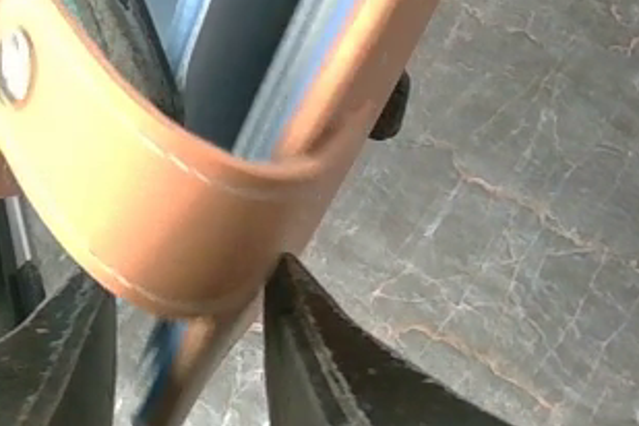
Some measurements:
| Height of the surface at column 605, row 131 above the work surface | 0.0 cm |
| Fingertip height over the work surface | 15.6 cm |
